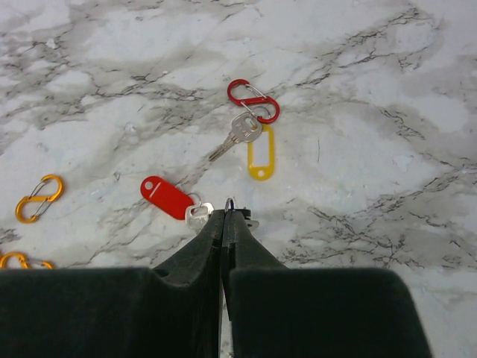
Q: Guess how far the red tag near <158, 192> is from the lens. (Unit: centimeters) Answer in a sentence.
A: The range from the camera to the red tag near <158, 192> is 24.2 centimeters.
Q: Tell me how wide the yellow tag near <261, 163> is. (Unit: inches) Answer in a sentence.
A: To grasp the yellow tag near <261, 163>, the gripper must open about 0.8 inches.
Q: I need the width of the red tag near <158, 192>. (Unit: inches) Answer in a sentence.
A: The red tag near <158, 192> is approximately 0.8 inches in width.
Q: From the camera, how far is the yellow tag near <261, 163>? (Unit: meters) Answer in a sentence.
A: From where the picture was taken, the yellow tag near <261, 163> is about 0.249 meters away.
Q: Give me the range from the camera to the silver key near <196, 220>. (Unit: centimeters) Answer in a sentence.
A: Relative to the camera, the silver key near <196, 220> sits at a depth of 24.6 centimeters.
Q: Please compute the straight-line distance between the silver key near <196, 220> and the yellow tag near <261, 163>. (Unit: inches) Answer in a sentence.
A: Measured point to point, the silver key near <196, 220> and the yellow tag near <261, 163> are 2.8 inches apart.
